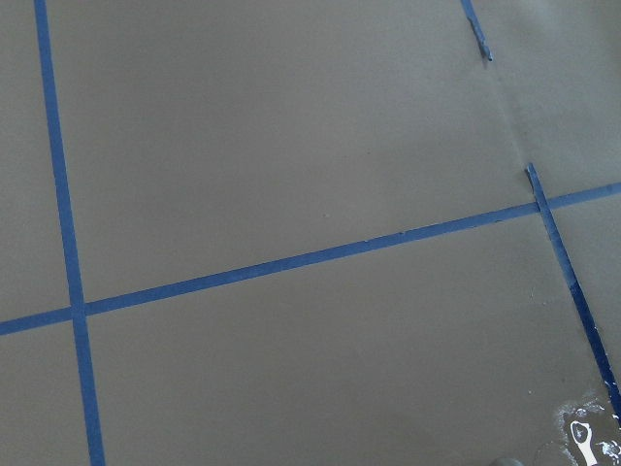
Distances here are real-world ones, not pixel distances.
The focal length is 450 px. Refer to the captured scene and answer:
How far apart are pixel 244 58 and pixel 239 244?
0.175 m

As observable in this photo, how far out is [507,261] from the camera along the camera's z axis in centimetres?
39.0

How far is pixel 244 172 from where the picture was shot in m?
0.388

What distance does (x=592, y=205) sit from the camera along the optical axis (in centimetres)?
41.1

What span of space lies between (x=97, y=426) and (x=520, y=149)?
16.67 inches

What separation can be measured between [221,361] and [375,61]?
0.992ft

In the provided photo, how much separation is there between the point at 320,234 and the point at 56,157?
0.229m

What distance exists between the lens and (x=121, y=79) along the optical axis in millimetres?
398

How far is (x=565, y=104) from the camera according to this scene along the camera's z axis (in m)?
0.435

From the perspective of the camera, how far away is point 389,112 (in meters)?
0.415

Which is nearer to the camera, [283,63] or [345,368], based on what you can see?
[345,368]

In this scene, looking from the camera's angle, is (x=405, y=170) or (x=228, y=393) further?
(x=405, y=170)

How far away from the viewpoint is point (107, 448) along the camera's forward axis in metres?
0.327

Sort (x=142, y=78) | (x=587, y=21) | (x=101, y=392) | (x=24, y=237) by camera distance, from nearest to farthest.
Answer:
(x=101, y=392) < (x=24, y=237) < (x=142, y=78) < (x=587, y=21)

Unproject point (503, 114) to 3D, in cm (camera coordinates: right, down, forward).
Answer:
(18.1, -11.5, 42.6)

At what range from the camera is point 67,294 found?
1.148 ft

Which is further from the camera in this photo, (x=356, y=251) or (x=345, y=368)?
(x=356, y=251)

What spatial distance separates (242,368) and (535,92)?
371 millimetres

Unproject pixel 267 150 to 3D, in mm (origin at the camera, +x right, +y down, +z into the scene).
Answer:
(-38, -74, 395)

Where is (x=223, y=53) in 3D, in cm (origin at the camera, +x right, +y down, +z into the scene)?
(-8.0, -16.7, 41.4)

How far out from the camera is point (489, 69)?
43.6 centimetres

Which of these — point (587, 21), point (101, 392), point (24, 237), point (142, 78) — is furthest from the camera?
point (587, 21)

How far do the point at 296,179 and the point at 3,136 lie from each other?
0.248m
